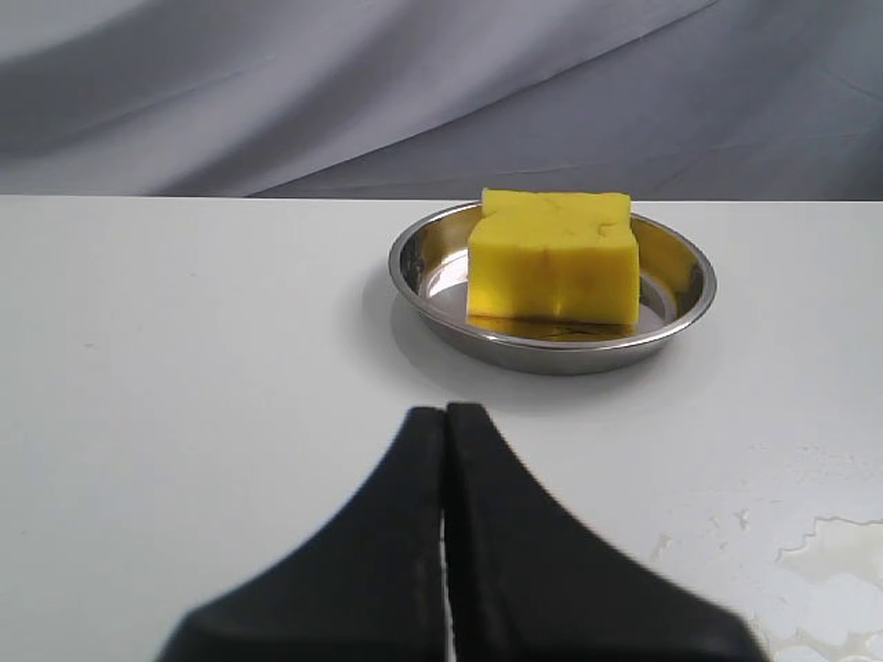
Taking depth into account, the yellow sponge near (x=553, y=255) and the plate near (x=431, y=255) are 12 cm apart.
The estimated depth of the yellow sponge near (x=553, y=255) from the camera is 45 cm.
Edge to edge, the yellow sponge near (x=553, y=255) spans 11 cm.
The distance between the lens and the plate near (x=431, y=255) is 54 cm.
